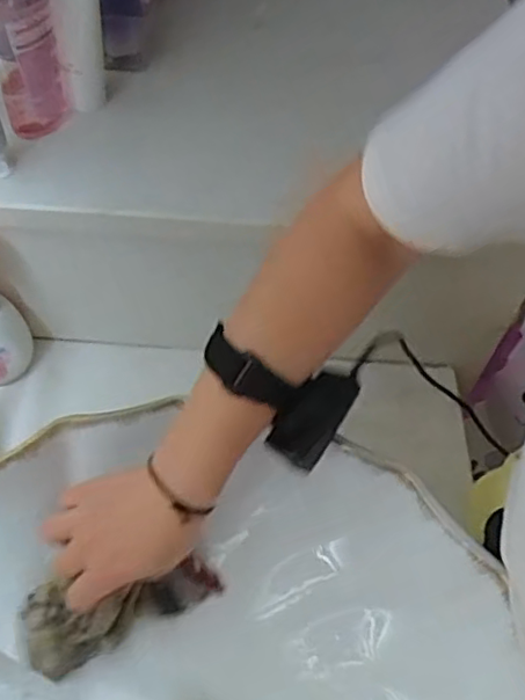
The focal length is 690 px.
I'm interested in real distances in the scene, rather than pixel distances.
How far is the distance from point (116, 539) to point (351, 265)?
0.228 meters

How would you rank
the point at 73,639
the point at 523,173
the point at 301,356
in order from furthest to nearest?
the point at 73,639, the point at 301,356, the point at 523,173

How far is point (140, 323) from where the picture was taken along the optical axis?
68.5 cm

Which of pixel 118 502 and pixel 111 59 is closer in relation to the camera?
pixel 118 502

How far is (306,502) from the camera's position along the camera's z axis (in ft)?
1.756

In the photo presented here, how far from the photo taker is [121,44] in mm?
656

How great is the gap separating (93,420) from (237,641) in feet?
0.642

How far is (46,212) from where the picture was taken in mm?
560

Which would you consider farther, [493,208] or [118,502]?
[118,502]

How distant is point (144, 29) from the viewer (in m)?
0.657

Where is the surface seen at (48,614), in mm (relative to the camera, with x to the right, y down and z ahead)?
(-155, 191, 487)

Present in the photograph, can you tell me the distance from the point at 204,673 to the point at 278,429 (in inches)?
7.97

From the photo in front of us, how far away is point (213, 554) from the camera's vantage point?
53.4cm

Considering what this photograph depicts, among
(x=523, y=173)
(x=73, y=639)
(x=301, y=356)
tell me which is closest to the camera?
(x=523, y=173)

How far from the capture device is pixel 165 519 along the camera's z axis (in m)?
0.444

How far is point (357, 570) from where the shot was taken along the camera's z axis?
513 mm

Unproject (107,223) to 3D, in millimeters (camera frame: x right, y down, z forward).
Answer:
(-130, -106, 560)

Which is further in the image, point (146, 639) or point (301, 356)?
point (146, 639)

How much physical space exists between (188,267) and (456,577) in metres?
0.328

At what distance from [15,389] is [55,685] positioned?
12.19 inches

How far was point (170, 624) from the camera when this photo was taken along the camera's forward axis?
0.516 meters

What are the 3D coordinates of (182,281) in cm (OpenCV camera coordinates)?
(-7.5, -6.4, 62.8)

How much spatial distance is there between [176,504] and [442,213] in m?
0.233
